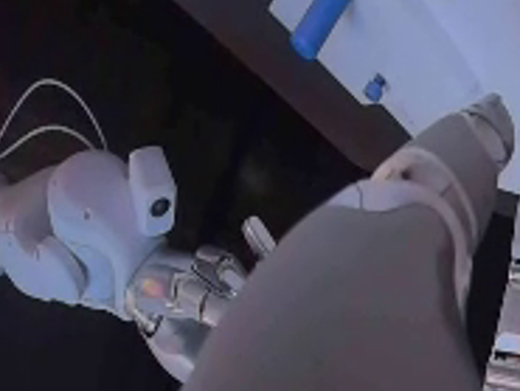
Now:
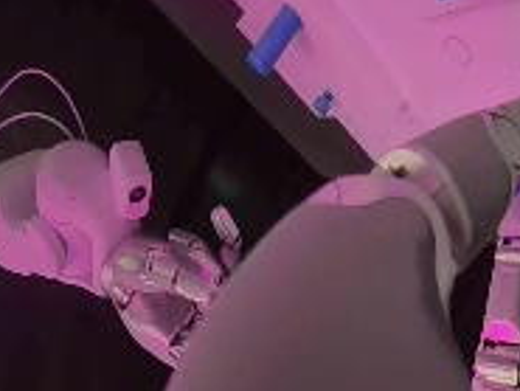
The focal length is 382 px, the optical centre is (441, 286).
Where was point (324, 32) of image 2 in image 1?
[379, 2]
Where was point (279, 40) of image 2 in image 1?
[324, 20]
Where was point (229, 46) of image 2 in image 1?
[261, 37]
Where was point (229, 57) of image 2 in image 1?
[260, 50]
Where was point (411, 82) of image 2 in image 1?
[492, 59]
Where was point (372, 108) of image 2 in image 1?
[436, 92]
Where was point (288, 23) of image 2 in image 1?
out of view
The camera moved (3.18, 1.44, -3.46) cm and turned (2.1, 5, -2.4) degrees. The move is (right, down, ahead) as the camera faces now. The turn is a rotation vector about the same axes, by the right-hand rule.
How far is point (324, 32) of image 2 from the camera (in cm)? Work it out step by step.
Same point in image 1: (379, 2)
Lens distortion: too large to triangulate
Estimated depth ≈ 20.6 cm
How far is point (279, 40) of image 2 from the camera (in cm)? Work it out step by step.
Same point in image 1: (324, 20)
Lens distortion: too large to triangulate
Estimated depth ≈ 20.1 cm
